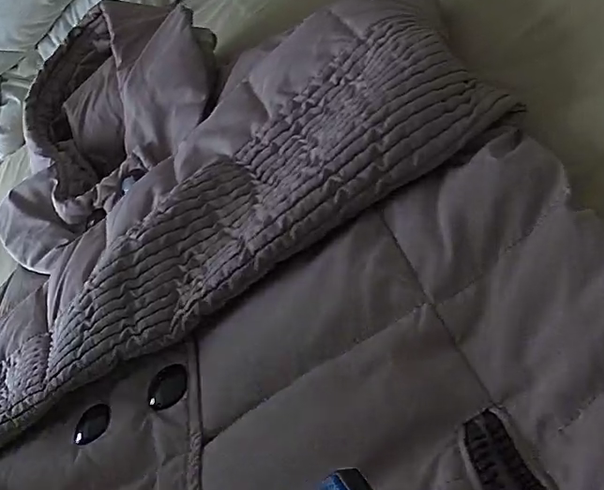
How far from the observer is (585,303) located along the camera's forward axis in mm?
192

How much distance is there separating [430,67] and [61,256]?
1.057ft

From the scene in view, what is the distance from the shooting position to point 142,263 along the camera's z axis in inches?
12.99

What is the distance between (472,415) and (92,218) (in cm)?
36.7

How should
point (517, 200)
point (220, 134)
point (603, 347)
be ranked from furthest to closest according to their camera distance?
point (220, 134), point (517, 200), point (603, 347)

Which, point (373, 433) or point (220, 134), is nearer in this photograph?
point (373, 433)

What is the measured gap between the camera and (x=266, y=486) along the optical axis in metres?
0.21

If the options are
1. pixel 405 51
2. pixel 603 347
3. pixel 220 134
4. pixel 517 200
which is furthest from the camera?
pixel 220 134

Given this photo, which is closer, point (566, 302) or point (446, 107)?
point (566, 302)

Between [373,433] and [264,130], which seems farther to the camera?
[264,130]

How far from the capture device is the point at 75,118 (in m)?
0.53

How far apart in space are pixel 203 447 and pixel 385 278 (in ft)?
0.36

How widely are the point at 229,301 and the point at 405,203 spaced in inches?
4.15

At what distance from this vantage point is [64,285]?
0.39m

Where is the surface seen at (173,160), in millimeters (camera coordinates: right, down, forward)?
(-85, -58, 387)

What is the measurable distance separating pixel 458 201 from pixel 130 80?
327 mm

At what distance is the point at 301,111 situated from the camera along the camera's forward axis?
32.5 centimetres

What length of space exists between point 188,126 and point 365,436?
297mm

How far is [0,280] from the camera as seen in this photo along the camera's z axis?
617mm

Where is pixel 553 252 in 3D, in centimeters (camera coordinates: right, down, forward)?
(10.0, 0.0, 21.3)

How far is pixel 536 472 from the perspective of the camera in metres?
0.16

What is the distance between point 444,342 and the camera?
0.714ft

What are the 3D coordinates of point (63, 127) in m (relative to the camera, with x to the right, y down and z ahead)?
(-0.236, -0.125, 0.552)
